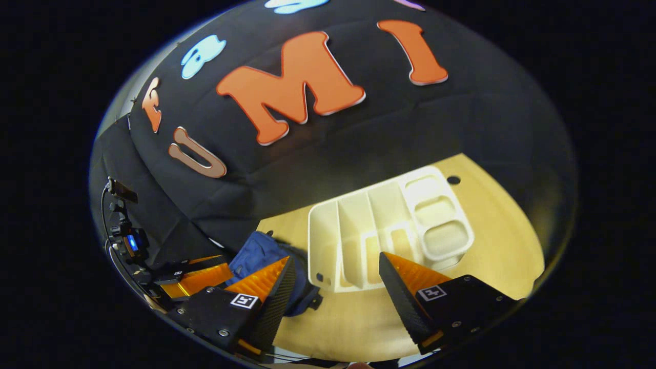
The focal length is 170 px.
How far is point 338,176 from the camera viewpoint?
22.11 inches

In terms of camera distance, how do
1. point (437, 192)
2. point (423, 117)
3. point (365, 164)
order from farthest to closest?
point (365, 164) > point (423, 117) > point (437, 192)

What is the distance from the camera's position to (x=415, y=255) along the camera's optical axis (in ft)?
1.149

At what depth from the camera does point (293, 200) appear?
0.658m

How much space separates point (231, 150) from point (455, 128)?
2.434 feet

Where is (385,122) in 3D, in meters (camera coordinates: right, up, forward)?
(0.154, 0.204, 0.398)

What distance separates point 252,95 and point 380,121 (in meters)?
0.354

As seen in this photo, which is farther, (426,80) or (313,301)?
(313,301)

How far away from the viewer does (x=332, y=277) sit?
1.369 feet

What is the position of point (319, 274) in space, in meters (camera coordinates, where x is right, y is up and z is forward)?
(-0.024, -0.253, 0.373)

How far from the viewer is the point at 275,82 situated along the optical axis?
0.309 meters

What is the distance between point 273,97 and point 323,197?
0.445 metres

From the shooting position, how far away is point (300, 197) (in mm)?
646

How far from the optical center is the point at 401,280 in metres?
0.089

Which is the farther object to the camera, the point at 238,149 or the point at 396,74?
the point at 238,149

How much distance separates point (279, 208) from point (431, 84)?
76.5 centimetres

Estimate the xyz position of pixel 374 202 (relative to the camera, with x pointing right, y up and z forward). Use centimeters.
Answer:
(10.8, -3.9, 37.8)

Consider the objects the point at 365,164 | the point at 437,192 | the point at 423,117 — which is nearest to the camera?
the point at 437,192

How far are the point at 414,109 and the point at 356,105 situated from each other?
0.535ft

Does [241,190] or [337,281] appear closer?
[337,281]

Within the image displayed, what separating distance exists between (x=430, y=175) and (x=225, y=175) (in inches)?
26.10

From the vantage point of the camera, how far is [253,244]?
0.472 metres

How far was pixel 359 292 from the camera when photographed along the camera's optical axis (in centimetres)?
36.1
